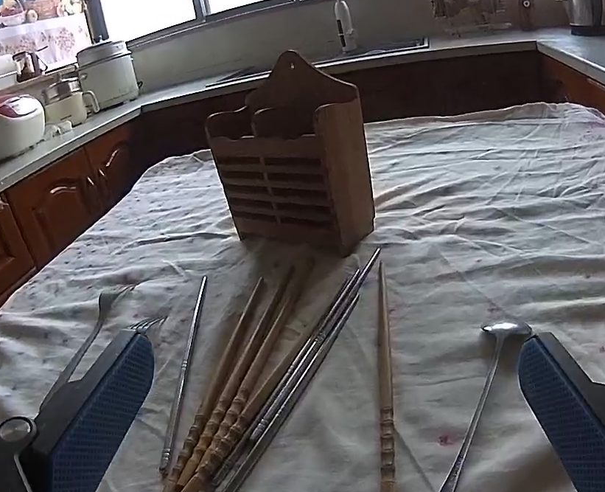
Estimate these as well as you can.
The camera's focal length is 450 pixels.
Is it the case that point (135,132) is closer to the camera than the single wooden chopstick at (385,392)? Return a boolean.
False
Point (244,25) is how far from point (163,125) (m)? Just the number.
0.689
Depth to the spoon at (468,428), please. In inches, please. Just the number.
8.8
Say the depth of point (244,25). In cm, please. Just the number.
192.5
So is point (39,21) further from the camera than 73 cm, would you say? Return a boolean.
True
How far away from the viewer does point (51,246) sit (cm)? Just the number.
120.7
